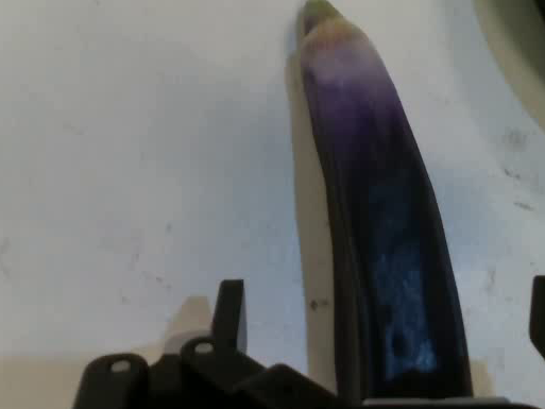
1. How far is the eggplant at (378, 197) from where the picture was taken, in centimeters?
20.9 cm
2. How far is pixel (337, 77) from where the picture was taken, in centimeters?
22.6 cm
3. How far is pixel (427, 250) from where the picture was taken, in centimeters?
20.4 cm
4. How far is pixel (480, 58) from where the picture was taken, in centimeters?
25.9 cm
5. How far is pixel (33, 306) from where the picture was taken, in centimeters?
22.4 cm
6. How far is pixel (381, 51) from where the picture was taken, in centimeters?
25.6 cm
